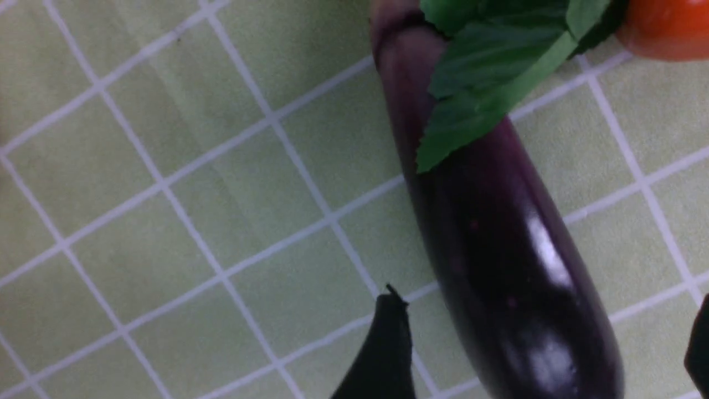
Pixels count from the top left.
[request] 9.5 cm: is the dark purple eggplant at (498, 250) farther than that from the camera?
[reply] Yep.
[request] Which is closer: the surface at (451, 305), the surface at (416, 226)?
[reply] The surface at (451, 305).
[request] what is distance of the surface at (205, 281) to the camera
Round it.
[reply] About 19 cm.
